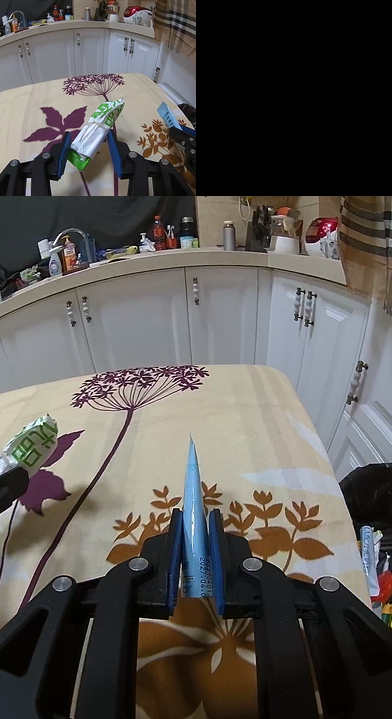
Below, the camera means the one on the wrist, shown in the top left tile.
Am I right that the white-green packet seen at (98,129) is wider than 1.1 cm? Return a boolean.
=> True
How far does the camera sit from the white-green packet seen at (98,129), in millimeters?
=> 110 mm.
